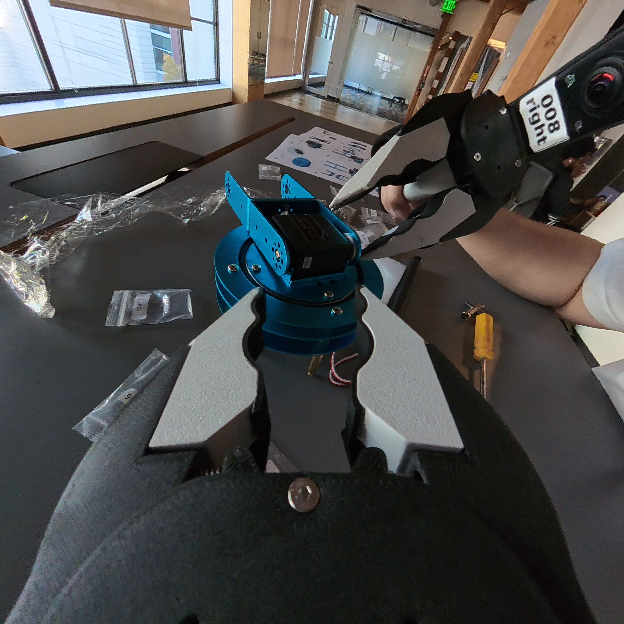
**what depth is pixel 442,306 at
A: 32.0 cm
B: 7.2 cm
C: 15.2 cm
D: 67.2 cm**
A

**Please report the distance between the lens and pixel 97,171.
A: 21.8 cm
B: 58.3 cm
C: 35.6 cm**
C

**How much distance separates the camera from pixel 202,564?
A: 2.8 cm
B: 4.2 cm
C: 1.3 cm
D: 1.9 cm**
B

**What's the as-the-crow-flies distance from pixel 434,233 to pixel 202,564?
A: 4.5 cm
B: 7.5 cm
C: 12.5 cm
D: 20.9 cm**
D

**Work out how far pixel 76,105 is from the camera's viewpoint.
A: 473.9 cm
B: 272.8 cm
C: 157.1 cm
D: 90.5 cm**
B

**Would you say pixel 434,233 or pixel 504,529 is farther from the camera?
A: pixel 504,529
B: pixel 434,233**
B

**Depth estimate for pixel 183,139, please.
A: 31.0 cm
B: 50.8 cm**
B

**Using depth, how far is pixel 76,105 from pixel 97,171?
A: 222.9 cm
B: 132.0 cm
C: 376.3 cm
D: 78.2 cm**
C

